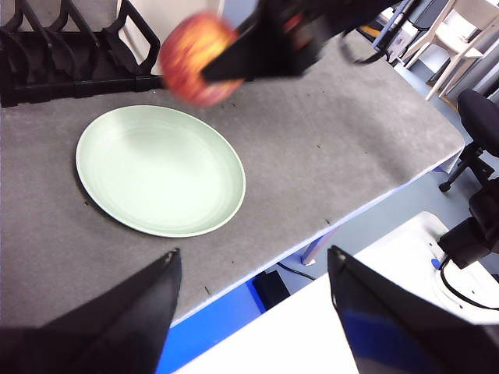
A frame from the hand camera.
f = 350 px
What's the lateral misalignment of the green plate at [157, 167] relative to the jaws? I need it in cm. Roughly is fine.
Left 12 cm.
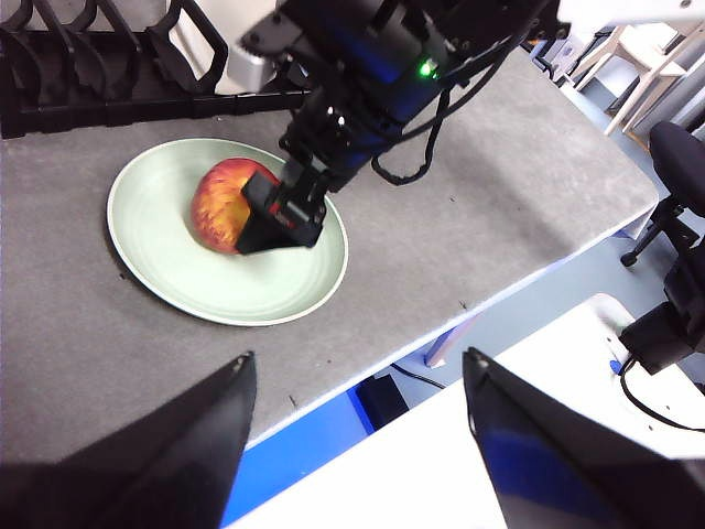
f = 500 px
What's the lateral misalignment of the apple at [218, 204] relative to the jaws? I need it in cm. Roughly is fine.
Left 11 cm.
